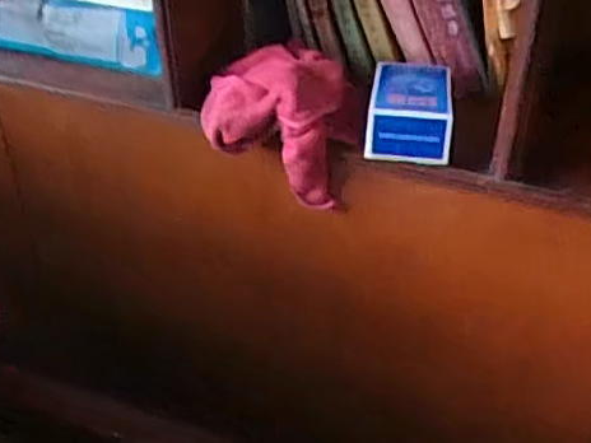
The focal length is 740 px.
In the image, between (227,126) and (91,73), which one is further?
(91,73)

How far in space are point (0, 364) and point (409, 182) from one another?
390 millimetres

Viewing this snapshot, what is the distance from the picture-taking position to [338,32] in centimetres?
65.6

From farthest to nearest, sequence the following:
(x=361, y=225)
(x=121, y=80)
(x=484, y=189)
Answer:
(x=121, y=80) > (x=361, y=225) > (x=484, y=189)

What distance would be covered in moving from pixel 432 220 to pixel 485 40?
6.37 inches

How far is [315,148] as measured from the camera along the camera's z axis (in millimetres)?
586

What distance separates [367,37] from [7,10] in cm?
33.1

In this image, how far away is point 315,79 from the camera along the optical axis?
0.610 metres

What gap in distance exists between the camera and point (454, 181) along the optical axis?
0.577 m

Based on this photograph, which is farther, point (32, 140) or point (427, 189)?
point (32, 140)

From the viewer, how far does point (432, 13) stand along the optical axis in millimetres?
618

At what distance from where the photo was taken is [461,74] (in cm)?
65.3

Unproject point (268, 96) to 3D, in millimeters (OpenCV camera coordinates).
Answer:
(-22, -99, 587)

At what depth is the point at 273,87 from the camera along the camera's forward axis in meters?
0.581

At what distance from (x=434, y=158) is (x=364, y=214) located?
0.080 m

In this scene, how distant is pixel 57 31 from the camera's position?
0.686m

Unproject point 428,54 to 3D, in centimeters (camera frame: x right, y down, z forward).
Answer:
(11.4, -14.4, 63.5)

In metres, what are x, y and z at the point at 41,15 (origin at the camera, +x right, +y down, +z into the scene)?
(-0.230, -0.186, 0.680)

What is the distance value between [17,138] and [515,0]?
47.0cm

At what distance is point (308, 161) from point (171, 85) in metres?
0.136

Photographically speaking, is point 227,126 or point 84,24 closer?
point 227,126

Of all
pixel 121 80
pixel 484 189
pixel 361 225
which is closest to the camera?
pixel 484 189

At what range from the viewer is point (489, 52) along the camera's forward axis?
2.082 ft
